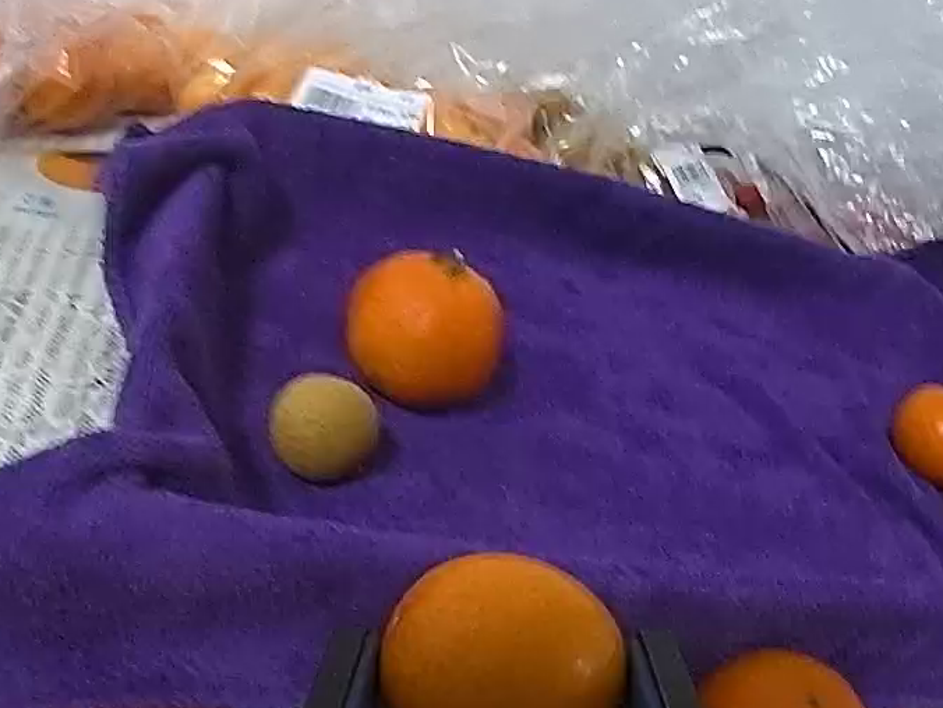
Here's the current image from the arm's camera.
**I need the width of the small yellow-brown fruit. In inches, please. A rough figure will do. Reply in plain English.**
Roughly 1 in.

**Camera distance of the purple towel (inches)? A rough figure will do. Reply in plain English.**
The camera is 11 in from the purple towel.

